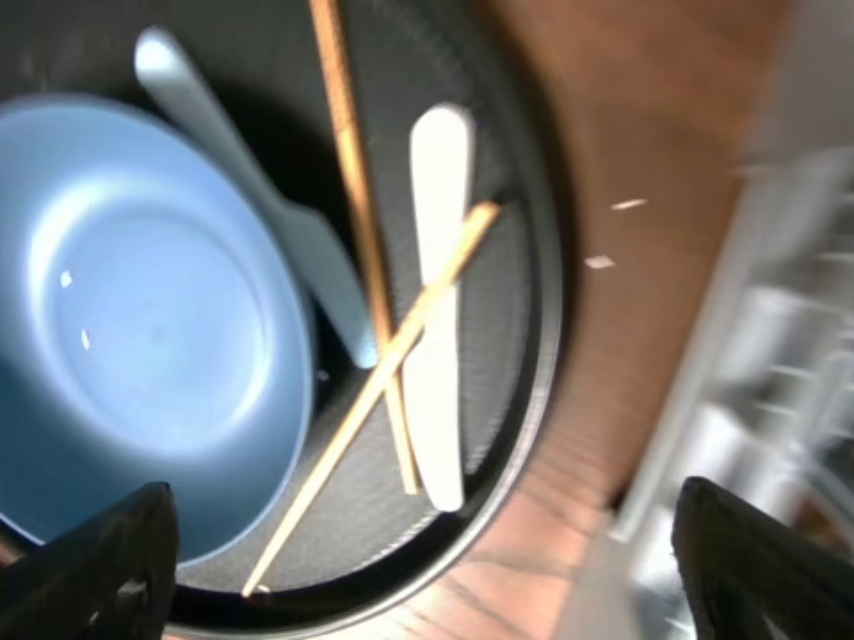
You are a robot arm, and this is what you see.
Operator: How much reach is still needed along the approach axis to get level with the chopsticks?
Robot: Approx. 16.1 cm
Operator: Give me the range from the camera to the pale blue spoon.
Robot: Approx. 24.6 cm
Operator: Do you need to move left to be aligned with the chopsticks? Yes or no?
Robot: Yes
